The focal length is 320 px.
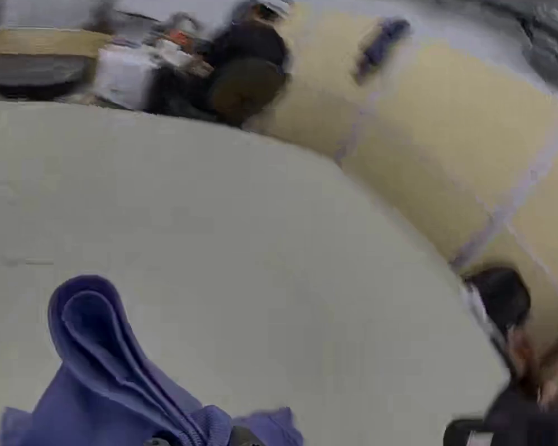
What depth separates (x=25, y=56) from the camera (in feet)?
2.349

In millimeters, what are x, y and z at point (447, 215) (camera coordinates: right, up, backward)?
(817, 67, -1440)

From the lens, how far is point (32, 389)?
0.220 m

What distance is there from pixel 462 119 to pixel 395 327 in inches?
50.64

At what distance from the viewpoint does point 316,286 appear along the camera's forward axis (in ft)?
1.911

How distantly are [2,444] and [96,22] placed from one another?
4.399 ft

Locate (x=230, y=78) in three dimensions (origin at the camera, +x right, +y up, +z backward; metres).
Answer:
(-0.209, 0.734, -1.506)

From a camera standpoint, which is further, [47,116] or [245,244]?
[47,116]

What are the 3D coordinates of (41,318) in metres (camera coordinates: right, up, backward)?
(-0.278, -0.103, -0.288)

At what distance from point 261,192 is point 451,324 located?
592 mm

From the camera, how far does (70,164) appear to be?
1.851ft

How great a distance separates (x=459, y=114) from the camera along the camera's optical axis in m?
1.418

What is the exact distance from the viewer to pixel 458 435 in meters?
0.203

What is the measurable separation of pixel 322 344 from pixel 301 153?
96.6 cm

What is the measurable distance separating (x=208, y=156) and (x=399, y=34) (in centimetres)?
160.2

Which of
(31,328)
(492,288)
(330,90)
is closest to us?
(31,328)

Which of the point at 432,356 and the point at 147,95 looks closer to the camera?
the point at 432,356

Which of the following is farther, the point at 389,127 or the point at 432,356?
the point at 389,127

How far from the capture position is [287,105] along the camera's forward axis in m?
2.420

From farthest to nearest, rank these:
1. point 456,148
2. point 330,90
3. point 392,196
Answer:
point 330,90 > point 392,196 > point 456,148

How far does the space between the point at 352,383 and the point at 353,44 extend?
2.149 meters

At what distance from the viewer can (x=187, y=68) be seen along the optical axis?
155.9 cm

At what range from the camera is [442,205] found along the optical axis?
1.465 meters
